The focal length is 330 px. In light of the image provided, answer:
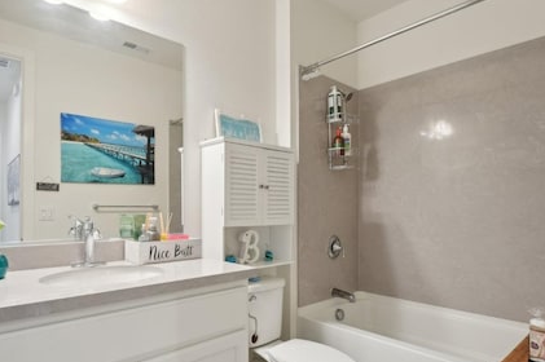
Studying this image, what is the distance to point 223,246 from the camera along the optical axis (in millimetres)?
1637

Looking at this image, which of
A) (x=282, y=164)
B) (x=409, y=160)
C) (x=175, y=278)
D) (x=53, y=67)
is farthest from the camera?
(x=409, y=160)

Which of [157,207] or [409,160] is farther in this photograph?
[409,160]

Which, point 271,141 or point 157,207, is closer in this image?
point 157,207

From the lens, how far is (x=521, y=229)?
7.01 ft

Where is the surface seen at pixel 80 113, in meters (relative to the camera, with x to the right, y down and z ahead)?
(-0.86, -0.30, 1.40)

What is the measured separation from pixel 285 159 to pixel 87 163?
1101mm

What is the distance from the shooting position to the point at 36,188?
1.25 meters

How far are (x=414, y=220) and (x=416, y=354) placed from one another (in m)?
1.04

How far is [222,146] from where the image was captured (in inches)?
66.7

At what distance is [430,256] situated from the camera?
2.42 metres

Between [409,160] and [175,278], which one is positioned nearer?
[175,278]

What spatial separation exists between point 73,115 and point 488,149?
2.36 m

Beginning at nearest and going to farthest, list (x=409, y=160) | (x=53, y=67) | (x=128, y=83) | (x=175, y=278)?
1. (x=175, y=278)
2. (x=53, y=67)
3. (x=128, y=83)
4. (x=409, y=160)

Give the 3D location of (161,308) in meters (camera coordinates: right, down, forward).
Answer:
(-0.37, 0.42, 1.02)

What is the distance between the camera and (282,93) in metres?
2.26

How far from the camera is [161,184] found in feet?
5.43

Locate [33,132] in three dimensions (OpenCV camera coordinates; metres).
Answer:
(-1.00, -0.20, 1.27)

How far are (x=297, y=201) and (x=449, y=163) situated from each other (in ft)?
3.44

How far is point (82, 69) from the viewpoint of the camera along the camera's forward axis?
1.44 metres

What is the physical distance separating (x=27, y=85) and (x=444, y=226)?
251 centimetres

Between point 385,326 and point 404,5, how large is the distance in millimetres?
2351

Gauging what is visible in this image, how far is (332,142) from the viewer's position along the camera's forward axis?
246 centimetres
